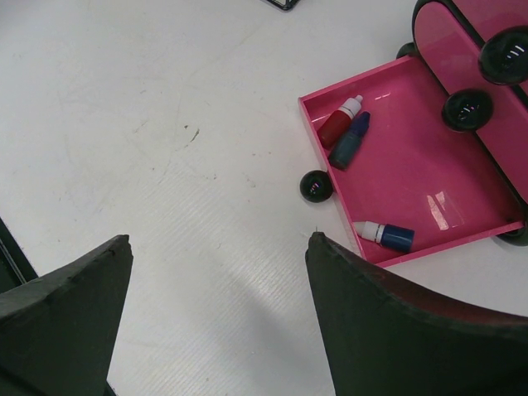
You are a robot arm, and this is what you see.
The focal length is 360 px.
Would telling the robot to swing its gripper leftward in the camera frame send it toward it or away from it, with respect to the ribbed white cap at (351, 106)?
away from it
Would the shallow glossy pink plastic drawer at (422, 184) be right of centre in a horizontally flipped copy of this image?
no
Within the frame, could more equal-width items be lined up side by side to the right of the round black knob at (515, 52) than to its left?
no
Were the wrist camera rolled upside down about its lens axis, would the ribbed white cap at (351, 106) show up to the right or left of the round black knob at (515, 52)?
right
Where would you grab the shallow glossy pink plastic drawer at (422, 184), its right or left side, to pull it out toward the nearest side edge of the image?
right
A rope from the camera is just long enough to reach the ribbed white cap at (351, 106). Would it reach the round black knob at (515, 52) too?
yes
